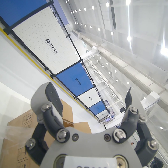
Q1. What's the range from the camera to the ceiling seen at (146,40)?
(A) 7.5 m
(B) 4.1 m
A1. B

Q2. Is it the case that point (101,107) is closer to the camera than point (60,25)?
(A) No
(B) Yes
A2. A

Q3. Compute the depth of point (151,120) in camera coordinates.
(A) 1.7 m
(B) 3.2 m
(C) 5.9 m
A3. C

